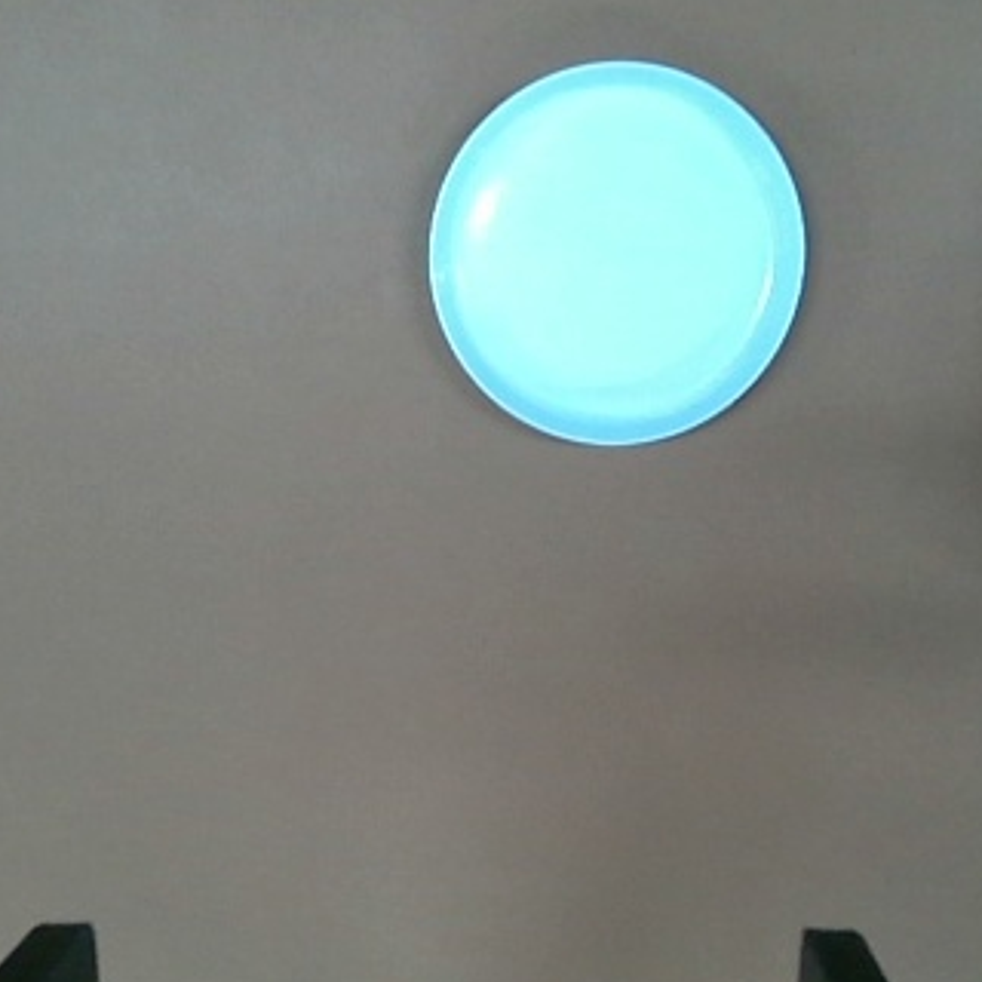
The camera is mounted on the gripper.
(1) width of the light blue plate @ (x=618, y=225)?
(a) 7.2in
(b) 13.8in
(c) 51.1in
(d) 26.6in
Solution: a
